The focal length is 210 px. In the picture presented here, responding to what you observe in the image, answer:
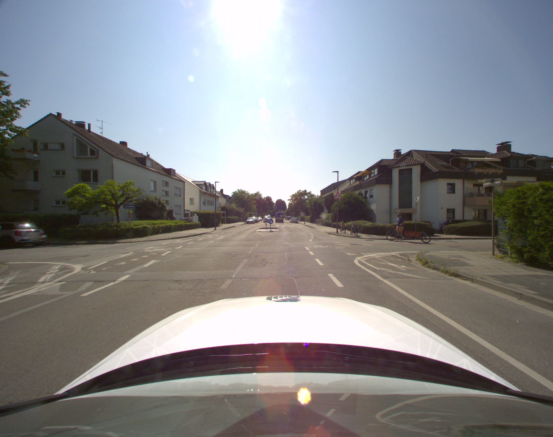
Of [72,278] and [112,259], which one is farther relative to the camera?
[112,259]

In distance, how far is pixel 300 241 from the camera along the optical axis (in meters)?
12.7

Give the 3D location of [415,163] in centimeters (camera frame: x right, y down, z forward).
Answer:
(1590, -620, 2431)

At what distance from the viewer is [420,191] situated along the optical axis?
24314 mm

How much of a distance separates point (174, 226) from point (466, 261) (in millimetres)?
22041

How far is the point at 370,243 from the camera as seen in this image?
11811mm

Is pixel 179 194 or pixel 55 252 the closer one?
pixel 55 252

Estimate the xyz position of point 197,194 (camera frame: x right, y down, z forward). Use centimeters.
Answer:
(-1717, -465, 4300)

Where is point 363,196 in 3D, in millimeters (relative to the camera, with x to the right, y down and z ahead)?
(11746, -2954, 29408)

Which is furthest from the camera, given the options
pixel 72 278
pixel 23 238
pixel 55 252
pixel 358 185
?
pixel 358 185

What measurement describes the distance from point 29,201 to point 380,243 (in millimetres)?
31924

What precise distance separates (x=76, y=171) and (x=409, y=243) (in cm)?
2974

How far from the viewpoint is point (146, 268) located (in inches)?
256

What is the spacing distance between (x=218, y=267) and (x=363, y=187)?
2834cm

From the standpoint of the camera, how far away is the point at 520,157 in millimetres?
24322

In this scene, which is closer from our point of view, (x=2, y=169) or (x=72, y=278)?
(x=72, y=278)

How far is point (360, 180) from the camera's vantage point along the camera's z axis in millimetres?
31087

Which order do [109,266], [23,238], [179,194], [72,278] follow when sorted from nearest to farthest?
[72,278] → [109,266] → [23,238] → [179,194]

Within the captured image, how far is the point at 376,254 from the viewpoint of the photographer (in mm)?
8278

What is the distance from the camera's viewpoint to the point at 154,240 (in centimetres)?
1486

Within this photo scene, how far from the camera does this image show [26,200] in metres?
20.5

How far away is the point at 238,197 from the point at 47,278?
210ft

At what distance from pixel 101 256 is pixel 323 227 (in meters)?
23.5
